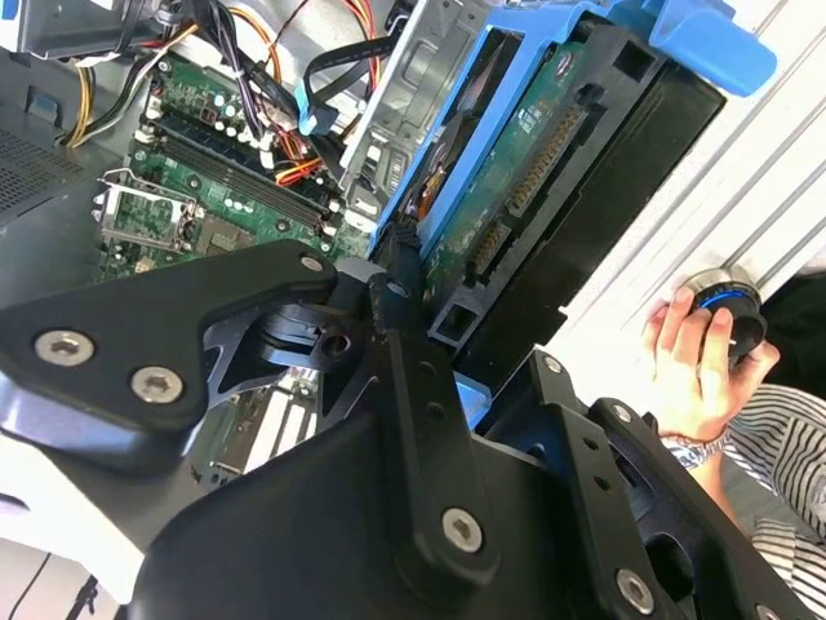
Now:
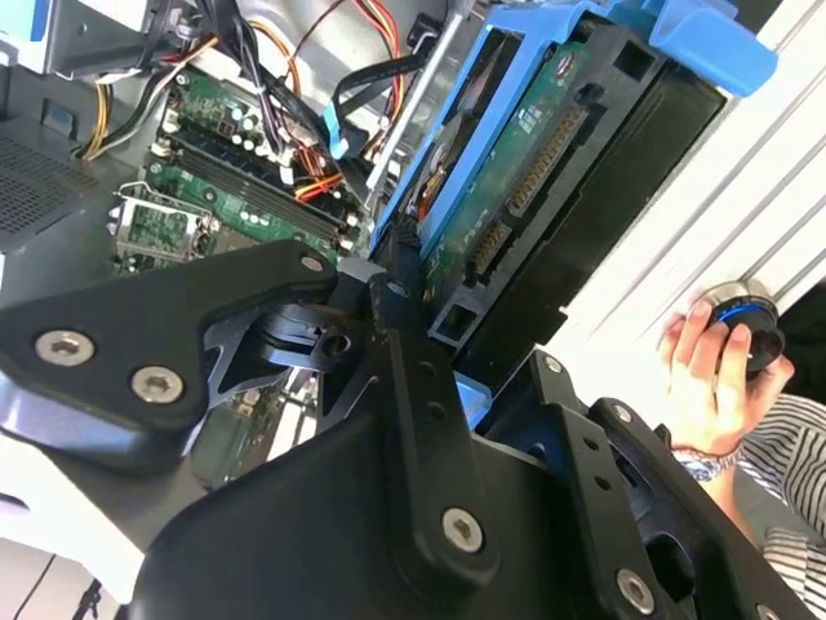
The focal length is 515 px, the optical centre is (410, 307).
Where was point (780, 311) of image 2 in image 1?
[763, 298]
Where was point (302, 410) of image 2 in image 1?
[289, 398]
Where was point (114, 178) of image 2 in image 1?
[98, 165]
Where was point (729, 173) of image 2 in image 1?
[710, 159]
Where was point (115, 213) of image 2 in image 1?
[100, 200]
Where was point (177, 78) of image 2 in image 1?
[159, 64]
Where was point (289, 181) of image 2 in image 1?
[269, 165]
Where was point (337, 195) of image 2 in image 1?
[319, 181]
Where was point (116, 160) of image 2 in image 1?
[101, 148]
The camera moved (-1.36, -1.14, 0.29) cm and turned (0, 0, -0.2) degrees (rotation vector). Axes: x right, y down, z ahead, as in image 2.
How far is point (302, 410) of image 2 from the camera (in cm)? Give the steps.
In image 1: (289, 398)
Lens distortion: small
Without the rotation = (289, 398) rotated by (0, 0, 0.2) degrees = (289, 398)
Disparity in x = 289 - 302 = -13 px
Pixels from centre = 289 - 410 = -121 px
Depth = (focal length * move right - pixels from centre * move ahead) / disparity = (515 * (-1.36) - (-121) * 0.29) / (-13) = (-700.4 - (-35.09)) / (-13) = -665.31 / (-13) = 51.2 cm
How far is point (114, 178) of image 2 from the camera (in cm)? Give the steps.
In image 1: (98, 165)
Lens distortion: small
Without the rotation = (98, 165) rotated by (0, 0, 0.2) degrees = (98, 164)
Disparity in x = 98 - 114 = -16 px
Pixels from centre = 98 - 410 = -312 px
Depth = (focal length * move right - pixels from centre * move ahead) / disparity = (515 * (-1.36) - (-312) * 0.29) / (-16) = (-700.4 - (-90.48)) / (-16) = -609.92 / (-16) = 38.1 cm
